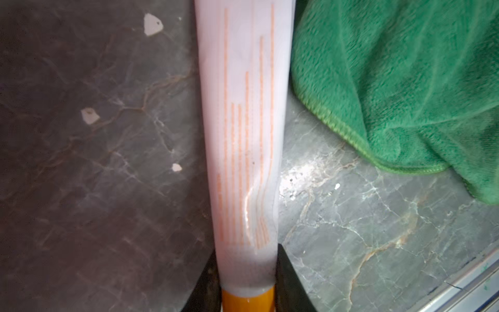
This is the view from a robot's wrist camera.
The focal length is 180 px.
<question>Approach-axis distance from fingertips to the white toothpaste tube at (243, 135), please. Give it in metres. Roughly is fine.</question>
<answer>Looks like 0.01 m.</answer>
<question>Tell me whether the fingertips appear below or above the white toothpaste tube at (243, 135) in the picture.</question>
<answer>In the picture, the fingertips are below the white toothpaste tube at (243, 135).</answer>
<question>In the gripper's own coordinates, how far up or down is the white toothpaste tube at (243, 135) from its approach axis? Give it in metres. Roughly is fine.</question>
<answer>Move the gripper 0.06 m up.</answer>
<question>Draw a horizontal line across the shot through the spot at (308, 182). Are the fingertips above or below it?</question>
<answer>The fingertips appear below the spot at (308, 182) in the shot.</answer>
